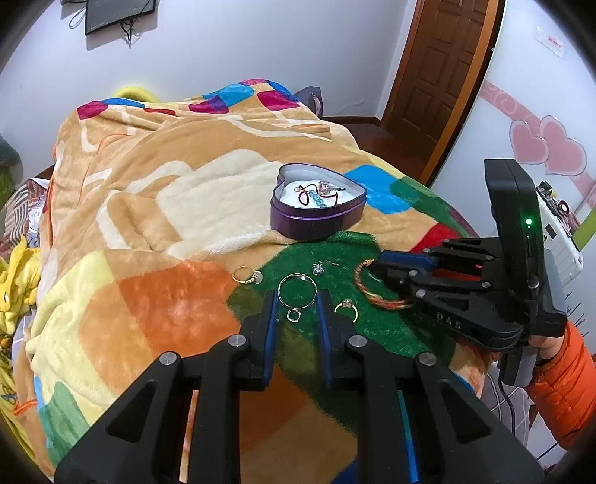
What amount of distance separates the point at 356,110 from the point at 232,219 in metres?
2.075

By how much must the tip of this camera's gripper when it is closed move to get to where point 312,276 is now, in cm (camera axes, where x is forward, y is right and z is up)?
(6.3, 1.2, 0.4)

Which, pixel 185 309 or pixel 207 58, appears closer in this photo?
pixel 185 309

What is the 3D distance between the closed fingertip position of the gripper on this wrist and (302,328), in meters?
0.043

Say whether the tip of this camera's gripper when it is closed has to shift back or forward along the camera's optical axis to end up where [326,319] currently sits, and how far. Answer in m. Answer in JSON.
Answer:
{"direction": "back", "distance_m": 0.036}

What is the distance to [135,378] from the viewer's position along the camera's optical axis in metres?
0.089

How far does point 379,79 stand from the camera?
5.362ft

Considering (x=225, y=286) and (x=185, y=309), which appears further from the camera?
(x=225, y=286)

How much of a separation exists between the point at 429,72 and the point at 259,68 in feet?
4.450

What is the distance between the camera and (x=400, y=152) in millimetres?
1722

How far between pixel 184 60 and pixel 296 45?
0.730 metres

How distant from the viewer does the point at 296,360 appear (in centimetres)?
13.9

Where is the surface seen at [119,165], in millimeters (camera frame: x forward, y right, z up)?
(255, -271, 114)

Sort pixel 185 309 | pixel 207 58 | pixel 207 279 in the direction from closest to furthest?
pixel 185 309 → pixel 207 279 → pixel 207 58

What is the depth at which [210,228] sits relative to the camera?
0.220m

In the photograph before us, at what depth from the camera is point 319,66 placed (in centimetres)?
131.8

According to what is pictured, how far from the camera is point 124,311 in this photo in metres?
0.119

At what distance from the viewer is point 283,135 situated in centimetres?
35.9

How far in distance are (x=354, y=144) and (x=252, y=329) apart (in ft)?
1.891

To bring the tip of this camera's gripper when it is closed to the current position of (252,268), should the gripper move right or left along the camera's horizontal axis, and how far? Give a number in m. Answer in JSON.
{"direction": "left", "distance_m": 0.039}

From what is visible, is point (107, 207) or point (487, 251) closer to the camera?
point (487, 251)

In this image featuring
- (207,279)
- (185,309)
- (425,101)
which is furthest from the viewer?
(425,101)

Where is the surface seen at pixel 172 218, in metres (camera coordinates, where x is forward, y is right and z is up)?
(0.219, -0.135, 0.023)

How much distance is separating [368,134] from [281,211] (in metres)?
1.980

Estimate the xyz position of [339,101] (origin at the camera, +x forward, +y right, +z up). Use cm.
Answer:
(167.3, 35.3, 117.9)

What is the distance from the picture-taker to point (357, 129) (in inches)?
73.76

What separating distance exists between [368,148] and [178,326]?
183.9 centimetres
